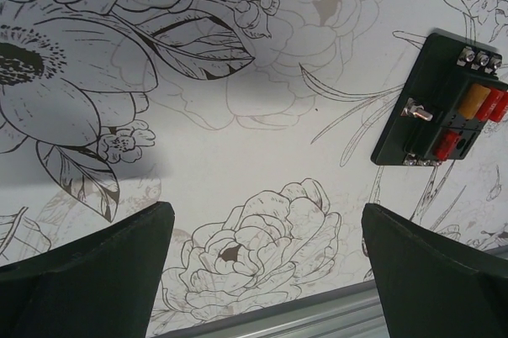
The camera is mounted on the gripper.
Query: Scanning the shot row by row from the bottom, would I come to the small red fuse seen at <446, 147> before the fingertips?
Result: no
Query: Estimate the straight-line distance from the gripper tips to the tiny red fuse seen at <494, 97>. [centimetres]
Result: 15.7
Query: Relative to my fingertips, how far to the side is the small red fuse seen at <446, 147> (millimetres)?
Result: 116 to the right
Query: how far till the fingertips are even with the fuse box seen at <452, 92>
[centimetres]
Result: 7.7
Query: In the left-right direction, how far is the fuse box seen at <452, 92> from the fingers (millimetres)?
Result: 115 to the right
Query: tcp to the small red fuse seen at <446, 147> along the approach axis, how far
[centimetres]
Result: 5.9
